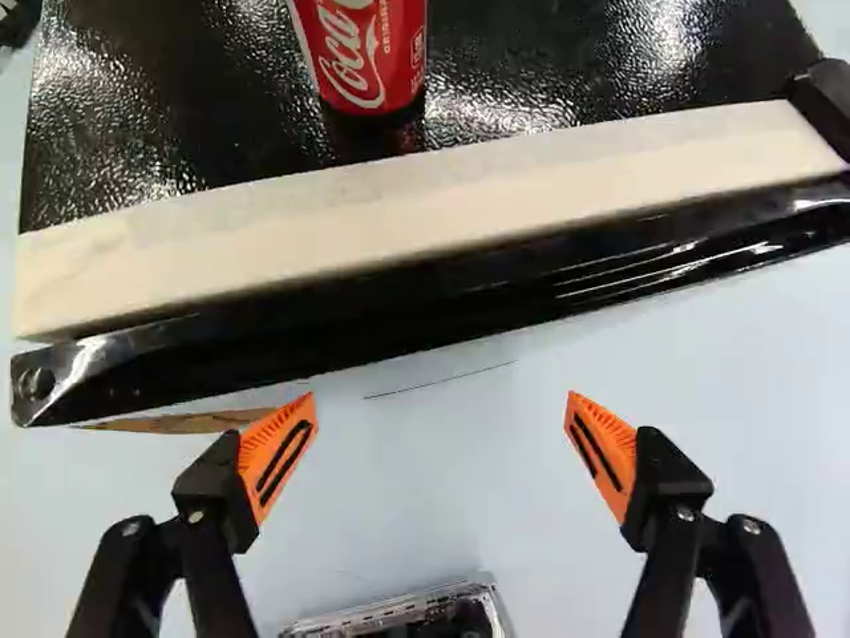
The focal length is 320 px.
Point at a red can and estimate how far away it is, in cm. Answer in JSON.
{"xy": [365, 55], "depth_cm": 13.1}
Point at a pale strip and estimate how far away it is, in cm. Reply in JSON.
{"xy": [400, 219], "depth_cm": 14.8}
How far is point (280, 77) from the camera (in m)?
0.164
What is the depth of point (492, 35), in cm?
17.5
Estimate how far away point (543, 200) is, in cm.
15.4
